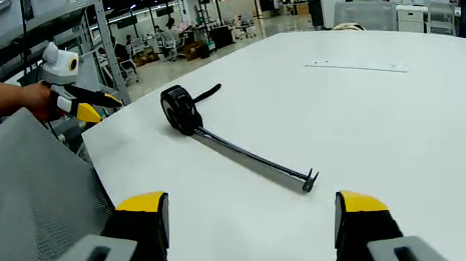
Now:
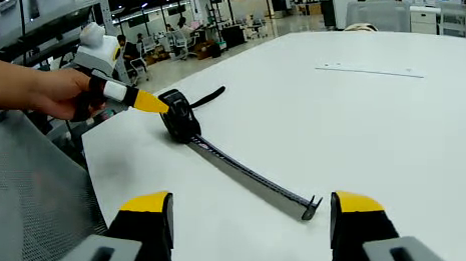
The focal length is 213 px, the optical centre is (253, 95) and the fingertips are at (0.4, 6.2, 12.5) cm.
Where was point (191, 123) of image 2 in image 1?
[194, 117]
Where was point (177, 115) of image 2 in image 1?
[181, 109]
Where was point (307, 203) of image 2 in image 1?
[305, 177]
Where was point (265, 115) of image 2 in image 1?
[261, 108]
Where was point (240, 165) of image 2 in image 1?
[242, 151]
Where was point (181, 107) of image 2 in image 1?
[185, 101]
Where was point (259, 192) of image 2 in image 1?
[261, 173]
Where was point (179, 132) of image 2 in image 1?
[183, 125]
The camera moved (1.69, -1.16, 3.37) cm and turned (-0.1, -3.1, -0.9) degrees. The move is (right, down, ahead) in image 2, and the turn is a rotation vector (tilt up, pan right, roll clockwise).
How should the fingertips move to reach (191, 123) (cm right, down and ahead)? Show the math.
In image 1: (194, 117)
Lens distortion: small
With the camera's turn undone = (194, 117) rotated by (0.1, 3.1, 0.9) degrees = (206, 116)
Parallax in x = 206 - 191 = 15 px
Pixels from centre = 206 - 253 = -47 px
Depth = (focal length · move right - pixels from centre · move ahead) / parallax = (213 · 1.69 - (-47) · 3.37) / 15 = (359.97 - (-158.39)) / 15 = 518.36 / 15 = 34.6 cm
Right of the camera ≈ -10.3 cm
Down from the camera ≈ 4.7 cm
From the fingertips = (right, down, depth) - fingertips = (-10.3, 4.7, 34.6) - (0.4, 6.2, 12.5) = (-10.7, -1.5, 22.1) cm
If I closed now, would that point be between the fingertips? no
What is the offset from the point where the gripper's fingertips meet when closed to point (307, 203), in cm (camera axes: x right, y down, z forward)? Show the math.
In image 1: (305, 177)
Lens distortion: too large to triangulate
Depth ≈ 17.4 cm
Right of the camera ≈ 5.0 cm
Down from the camera ≈ 10.0 cm
From the fingertips = (right, down, depth) - fingertips = (5.0, 10.0, 17.4) - (0.4, 6.2, 12.5) = (4.6, 3.8, 4.9) cm
If I closed now, would that point be between the fingertips? no
